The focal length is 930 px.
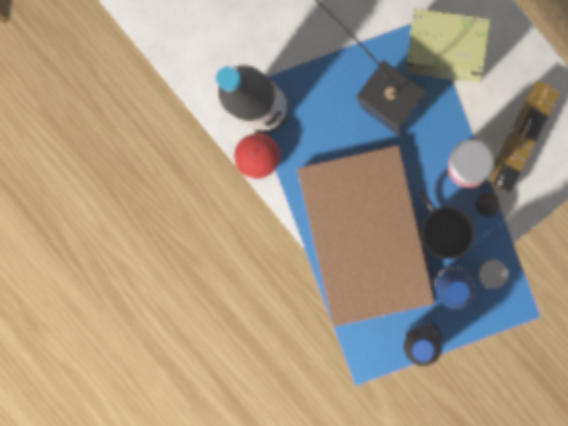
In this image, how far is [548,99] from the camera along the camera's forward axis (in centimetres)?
142.6

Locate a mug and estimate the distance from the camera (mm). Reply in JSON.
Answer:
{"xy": [447, 231], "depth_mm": 1478}

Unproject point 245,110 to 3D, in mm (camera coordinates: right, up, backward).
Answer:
(-51, 144, -1327)

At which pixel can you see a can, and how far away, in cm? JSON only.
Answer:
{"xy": [470, 163], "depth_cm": 135.9}

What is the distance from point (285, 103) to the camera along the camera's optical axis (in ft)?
4.827

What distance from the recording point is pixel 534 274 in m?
2.229

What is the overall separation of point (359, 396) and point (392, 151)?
989 mm

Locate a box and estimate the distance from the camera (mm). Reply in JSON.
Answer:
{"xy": [365, 235], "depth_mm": 1471}

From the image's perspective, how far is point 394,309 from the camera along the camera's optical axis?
1.461 metres

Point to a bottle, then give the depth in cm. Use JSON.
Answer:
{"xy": [422, 342], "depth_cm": 130.9}

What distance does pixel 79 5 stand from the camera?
7.928 ft

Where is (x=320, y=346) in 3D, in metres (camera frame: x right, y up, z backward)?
(0.090, -0.333, -2.305)

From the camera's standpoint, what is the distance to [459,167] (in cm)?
136.2

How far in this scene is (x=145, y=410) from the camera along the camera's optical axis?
2367 millimetres

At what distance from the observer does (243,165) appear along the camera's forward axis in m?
1.473

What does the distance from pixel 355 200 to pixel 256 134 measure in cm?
18.6

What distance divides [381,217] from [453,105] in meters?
0.217

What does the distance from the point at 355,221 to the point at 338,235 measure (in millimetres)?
35
